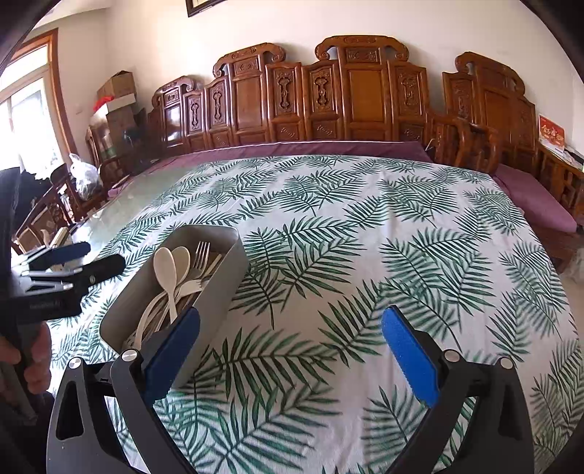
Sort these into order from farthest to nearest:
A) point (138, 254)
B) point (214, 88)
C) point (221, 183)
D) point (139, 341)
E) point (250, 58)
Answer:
1. point (214, 88)
2. point (250, 58)
3. point (221, 183)
4. point (138, 254)
5. point (139, 341)

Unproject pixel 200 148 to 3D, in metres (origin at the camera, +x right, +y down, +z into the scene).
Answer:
(-0.657, -0.711, 1.431)

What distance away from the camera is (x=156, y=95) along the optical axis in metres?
1.306

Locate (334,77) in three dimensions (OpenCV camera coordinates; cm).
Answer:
(23.8, -92.0, 95.3)

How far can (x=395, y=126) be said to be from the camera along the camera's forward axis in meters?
0.969

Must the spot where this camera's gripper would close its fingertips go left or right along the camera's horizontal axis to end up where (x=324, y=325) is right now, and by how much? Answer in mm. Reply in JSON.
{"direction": "right", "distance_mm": 34}

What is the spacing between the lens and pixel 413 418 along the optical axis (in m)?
0.129

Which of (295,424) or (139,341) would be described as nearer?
(295,424)

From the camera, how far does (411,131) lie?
3.121 ft

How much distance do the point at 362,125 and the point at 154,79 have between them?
5.681ft

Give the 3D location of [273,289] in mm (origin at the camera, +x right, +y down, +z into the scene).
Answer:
(-20, 52, 267)

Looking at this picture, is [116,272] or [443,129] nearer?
[116,272]

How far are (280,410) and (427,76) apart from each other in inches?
55.47

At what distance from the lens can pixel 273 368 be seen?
0.627ft

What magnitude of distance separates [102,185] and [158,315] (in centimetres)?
174.1

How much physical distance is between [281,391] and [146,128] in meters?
2.175

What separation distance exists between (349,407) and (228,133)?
5.013ft

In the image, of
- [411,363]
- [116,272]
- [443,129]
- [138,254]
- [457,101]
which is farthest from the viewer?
[457,101]

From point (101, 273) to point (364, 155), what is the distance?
97.0cm

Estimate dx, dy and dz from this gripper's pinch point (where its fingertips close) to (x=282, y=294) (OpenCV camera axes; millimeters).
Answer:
(-11, 20, 131)

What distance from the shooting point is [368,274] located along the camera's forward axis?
0.862 ft

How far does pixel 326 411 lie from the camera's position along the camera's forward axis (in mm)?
152

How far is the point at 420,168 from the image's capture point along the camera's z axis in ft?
1.589

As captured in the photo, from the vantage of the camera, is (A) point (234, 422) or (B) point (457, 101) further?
(B) point (457, 101)

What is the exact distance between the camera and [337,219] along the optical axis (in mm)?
359

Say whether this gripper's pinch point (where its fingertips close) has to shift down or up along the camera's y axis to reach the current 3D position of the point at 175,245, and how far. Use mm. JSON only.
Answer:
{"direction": "up", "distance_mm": 37}

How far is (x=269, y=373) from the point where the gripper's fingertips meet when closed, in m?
0.105
